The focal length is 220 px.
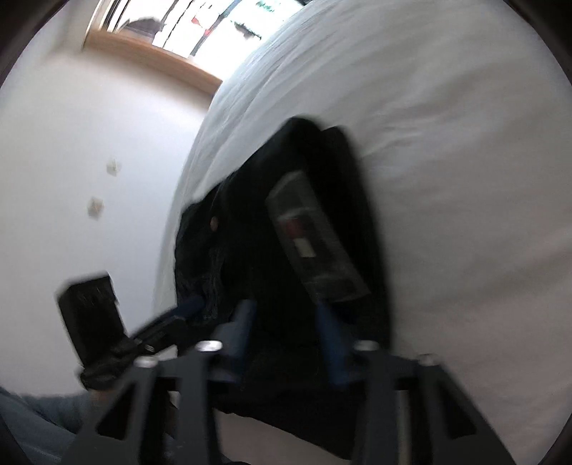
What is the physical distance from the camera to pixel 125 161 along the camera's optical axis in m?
1.123

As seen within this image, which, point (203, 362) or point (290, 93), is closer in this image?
point (203, 362)

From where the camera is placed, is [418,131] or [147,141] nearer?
[418,131]

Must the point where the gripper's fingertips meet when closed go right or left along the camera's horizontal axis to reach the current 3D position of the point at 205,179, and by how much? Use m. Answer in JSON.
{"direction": "left", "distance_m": 0.187}

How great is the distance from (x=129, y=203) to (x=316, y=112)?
1323mm

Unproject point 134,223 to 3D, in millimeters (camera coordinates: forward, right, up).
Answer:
(1092, -920, 149)

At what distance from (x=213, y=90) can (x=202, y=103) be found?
24.0 centimetres

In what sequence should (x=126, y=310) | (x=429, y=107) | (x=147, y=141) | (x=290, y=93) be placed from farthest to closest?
(x=147, y=141) → (x=126, y=310) → (x=290, y=93) → (x=429, y=107)

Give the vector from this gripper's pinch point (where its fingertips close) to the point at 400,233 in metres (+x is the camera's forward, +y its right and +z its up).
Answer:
(0.013, 0.078, 0.047)

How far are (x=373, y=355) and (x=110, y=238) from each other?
135.1cm

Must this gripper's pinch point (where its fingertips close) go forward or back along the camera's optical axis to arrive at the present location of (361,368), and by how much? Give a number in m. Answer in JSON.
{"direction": "back", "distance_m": 0.060}

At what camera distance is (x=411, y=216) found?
0.139 meters

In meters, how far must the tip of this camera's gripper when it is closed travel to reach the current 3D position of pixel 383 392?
0.081

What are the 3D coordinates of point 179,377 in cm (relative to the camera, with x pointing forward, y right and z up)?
(6.2, -3.9, -4.6)

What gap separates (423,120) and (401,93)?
0.051 meters

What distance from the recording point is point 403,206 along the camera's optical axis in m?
0.146

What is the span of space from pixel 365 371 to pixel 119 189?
151.7 cm

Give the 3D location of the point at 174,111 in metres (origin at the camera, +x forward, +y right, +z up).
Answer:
(1.576, -1.058, 1.268)

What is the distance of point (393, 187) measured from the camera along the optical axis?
6.14 inches

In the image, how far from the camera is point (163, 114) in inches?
57.84

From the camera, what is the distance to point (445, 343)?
104 mm

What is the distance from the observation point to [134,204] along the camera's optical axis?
1121 millimetres

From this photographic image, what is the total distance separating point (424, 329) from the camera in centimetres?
11.6

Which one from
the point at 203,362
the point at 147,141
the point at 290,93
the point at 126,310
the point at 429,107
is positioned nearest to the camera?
the point at 203,362

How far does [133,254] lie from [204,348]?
4.203ft

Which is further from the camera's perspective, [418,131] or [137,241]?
[137,241]

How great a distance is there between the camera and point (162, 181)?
52.52 inches
